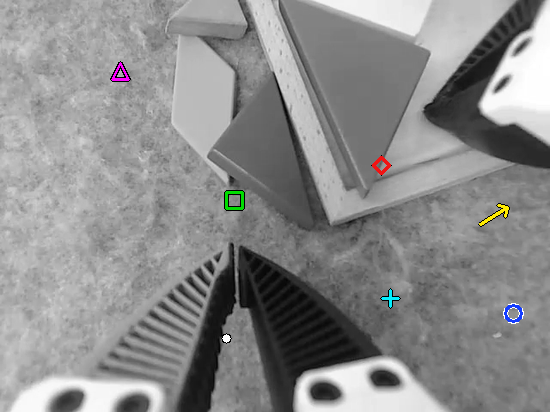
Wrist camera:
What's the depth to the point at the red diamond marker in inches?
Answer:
5.5 in
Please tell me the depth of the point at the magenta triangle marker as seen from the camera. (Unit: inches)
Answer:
6.0 in
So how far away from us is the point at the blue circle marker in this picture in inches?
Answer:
5.2 in
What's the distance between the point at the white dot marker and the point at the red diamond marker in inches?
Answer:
3.2 in
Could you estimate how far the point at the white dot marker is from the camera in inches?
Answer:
5.3 in
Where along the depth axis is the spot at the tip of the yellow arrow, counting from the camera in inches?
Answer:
5.3 in
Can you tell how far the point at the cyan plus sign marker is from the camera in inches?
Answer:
5.3 in
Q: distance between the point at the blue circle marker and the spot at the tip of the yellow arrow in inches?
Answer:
1.4 in
